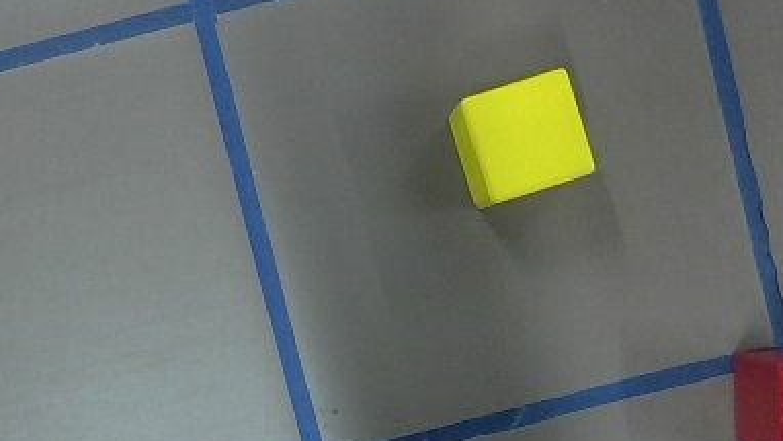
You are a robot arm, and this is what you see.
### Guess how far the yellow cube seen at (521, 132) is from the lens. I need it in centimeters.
About 42.4 centimeters from the camera.

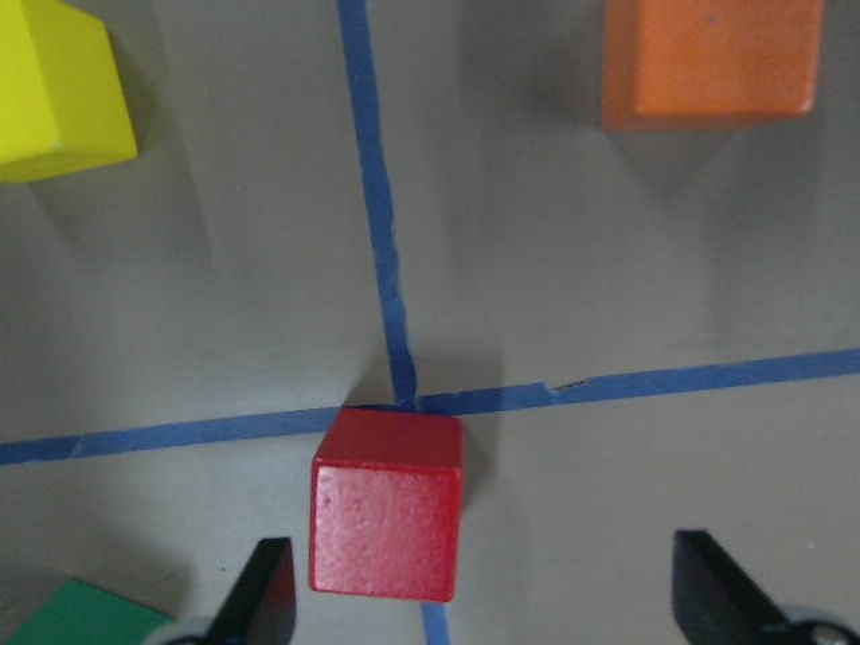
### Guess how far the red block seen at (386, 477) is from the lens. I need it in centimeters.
About 20.2 centimeters from the camera.

